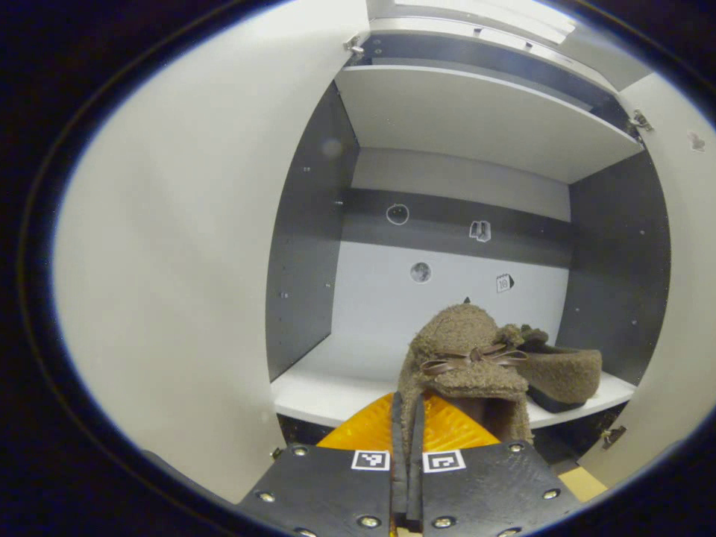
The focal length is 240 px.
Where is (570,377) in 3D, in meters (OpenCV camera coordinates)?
(0.202, 0.125, 0.140)

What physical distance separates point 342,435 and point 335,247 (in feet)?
1.303

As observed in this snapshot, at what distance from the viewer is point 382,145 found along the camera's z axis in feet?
1.533

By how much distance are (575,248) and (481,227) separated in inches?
9.53

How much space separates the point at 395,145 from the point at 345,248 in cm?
28.0

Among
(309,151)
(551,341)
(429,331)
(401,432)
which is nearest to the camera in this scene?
(401,432)

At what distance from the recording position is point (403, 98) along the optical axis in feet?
0.933

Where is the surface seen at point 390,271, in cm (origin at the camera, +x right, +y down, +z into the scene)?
(6.4, 0.6, 46.7)

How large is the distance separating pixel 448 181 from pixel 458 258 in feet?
0.621

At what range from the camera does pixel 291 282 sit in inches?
11.38

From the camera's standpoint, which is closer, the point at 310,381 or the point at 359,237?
the point at 310,381

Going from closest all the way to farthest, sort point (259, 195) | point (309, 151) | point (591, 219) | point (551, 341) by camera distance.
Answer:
point (259, 195)
point (309, 151)
point (591, 219)
point (551, 341)

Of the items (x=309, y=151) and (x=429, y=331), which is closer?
(x=429, y=331)

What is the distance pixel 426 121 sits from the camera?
13.28 inches

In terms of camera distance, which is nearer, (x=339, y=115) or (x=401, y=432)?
(x=401, y=432)

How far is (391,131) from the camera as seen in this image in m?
0.400

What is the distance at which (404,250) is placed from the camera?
0.463 metres

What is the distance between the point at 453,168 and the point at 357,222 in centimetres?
25.0

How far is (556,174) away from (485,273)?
324 millimetres

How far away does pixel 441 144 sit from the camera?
0.407 metres

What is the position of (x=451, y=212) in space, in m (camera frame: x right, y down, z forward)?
(0.187, -0.132, 0.446)

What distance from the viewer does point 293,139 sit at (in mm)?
191

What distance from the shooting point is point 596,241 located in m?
0.292
